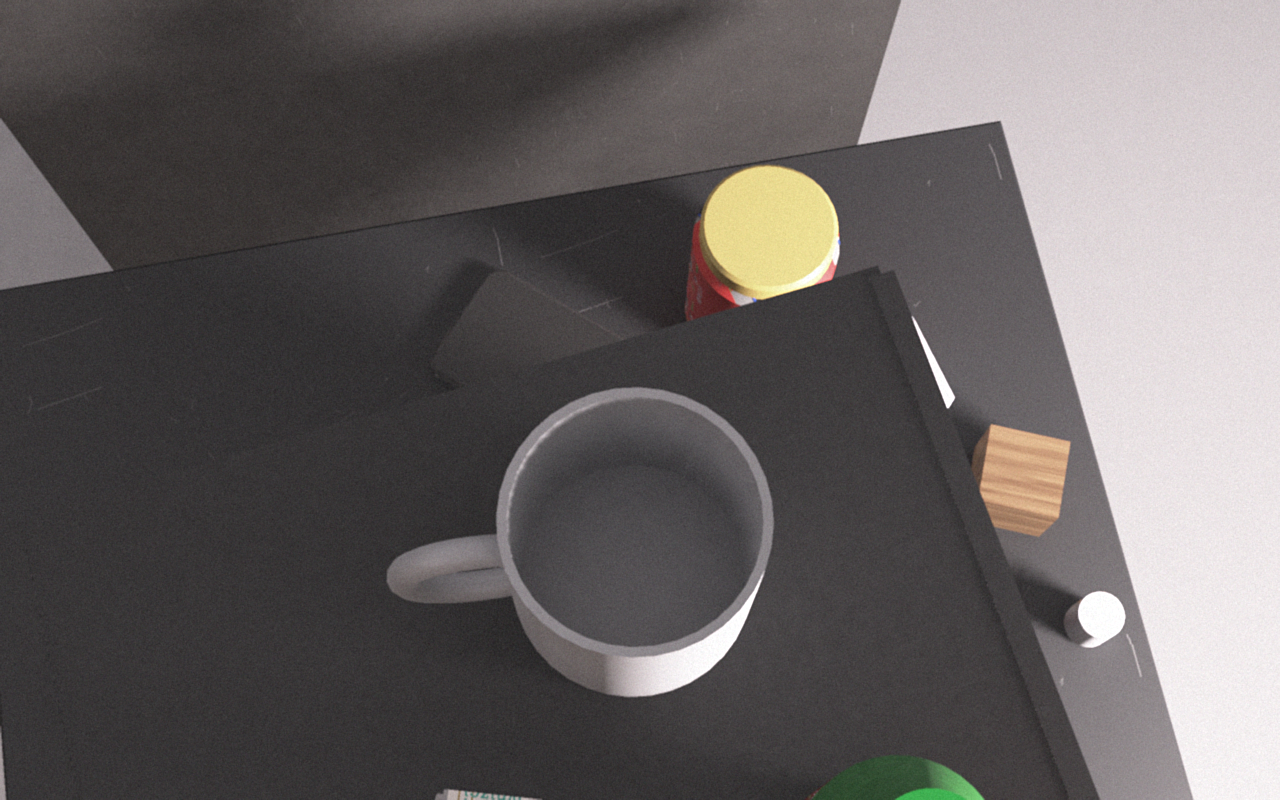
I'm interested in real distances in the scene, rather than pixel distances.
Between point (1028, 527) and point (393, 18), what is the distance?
52.1 centimetres

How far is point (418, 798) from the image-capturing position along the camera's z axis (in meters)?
0.55

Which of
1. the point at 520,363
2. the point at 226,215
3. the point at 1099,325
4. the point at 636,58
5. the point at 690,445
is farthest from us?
the point at 1099,325

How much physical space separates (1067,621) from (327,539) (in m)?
0.47

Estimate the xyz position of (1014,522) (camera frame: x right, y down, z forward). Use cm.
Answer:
(19.9, 6.5, 90.1)

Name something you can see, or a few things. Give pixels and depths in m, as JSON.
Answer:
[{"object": "mug", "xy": [617, 542], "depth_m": 0.573}, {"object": "block", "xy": [1020, 478], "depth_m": 0.882}]

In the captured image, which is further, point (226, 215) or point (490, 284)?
point (226, 215)

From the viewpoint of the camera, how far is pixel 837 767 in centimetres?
55.5

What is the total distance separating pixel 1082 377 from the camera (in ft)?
6.17

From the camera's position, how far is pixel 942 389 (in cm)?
88.9

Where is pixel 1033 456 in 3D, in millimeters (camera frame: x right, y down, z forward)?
(206, 30, 886)

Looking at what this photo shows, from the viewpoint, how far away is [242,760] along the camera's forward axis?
553 millimetres

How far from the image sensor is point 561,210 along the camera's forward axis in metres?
0.97

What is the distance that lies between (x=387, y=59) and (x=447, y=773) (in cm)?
69.7

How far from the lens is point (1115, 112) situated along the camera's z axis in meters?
1.98

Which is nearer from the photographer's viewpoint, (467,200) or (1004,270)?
(1004,270)

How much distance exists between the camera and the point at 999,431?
2.919 feet

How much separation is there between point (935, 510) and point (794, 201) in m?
0.30
